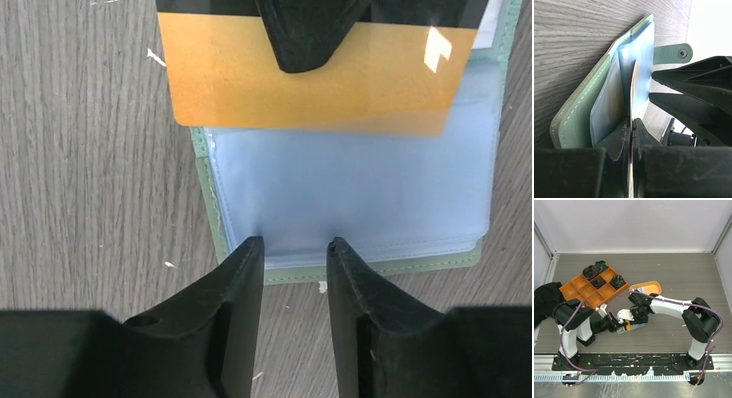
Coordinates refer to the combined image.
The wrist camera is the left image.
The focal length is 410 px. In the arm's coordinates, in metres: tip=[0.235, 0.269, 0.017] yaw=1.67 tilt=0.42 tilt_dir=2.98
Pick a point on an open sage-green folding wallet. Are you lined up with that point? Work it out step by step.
Open sage-green folding wallet: pixel (359, 191)
Spot straight below the gripper: (292, 241)
Gap right in the image ≈ 0.023 m
Gap up in the image ≈ 0.021 m
Image right, in the arm's axes = (cos(yaw), sin(yaw)) = (cos(1.67), sin(1.67)) = (-0.099, 0.995)
Image up, in the arm's axes = (-sin(yaw), cos(yaw)) = (-0.995, -0.099)
Move = gap right * image right + gap up * image up = 0.023 * (-0.099, 0.995) + 0.021 * (-0.995, -0.099) = (-0.023, 0.021) m
Target = tip + move = (0.235, 0.269) + (-0.023, 0.021) = (0.212, 0.290) m
Length of the move = sqrt((-0.023)^2 + 0.021^2) = 0.031 m
Lined up (within 0.02 m)? 0.031 >= 0.02, so no
